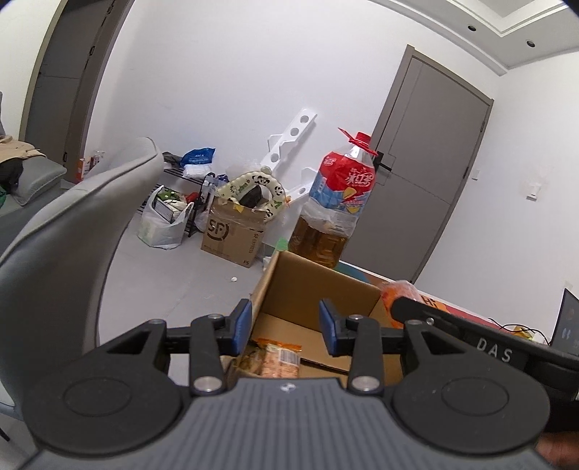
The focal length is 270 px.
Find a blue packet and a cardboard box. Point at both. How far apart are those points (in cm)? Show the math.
Blue packet: pixel (199, 156), depth ≈ 184.9 cm
Cardboard box: pixel (234, 234), depth ≈ 176.7 cm
Difference in the image plane ≈ 65.3 cm
Depth difference = 184.9 - 176.7 = 8.2 cm
Total distance = √(difference in the image plane² + depth difference²) = √(65.3² + 8.2²) = 65.8 cm
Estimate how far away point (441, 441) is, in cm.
3.6
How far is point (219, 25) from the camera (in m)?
1.567
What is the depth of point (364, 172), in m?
0.477
